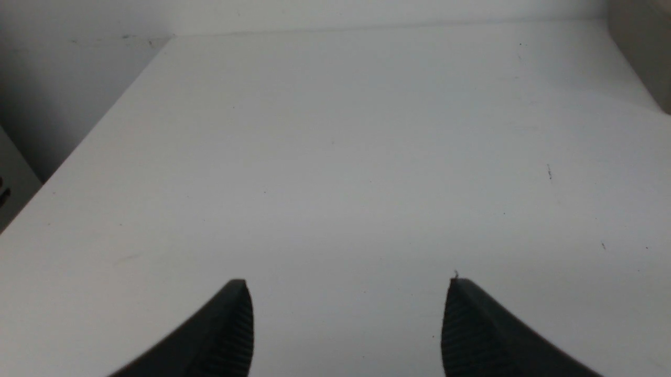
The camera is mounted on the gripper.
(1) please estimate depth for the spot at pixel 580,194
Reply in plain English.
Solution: The distance between the lens and the spot at pixel 580,194 is 316 mm.
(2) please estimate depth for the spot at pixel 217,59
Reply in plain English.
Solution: The distance between the lens and the spot at pixel 217,59 is 509 mm.
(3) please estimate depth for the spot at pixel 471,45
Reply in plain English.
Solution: The distance between the lens and the spot at pixel 471,45 is 487 mm.
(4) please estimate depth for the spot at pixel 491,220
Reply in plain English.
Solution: The distance between the lens and the spot at pixel 491,220 is 304 mm.
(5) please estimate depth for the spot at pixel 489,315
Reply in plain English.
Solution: The distance between the lens and the spot at pixel 489,315 is 95 mm.
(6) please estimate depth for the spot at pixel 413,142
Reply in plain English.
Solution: The distance between the lens and the spot at pixel 413,142 is 372 mm.
